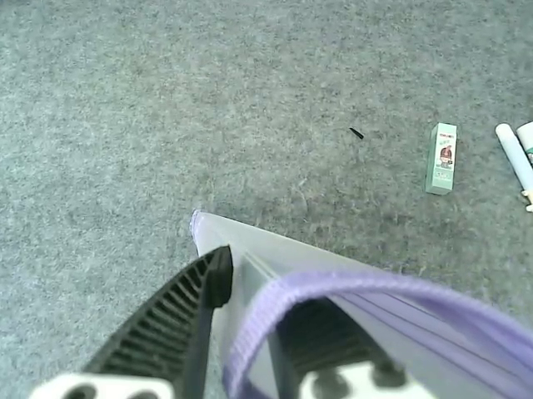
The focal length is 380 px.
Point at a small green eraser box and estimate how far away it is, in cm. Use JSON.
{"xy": [443, 139], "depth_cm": 29.1}
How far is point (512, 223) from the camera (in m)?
0.300
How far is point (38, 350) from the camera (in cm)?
26.4
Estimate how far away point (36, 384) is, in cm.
26.2
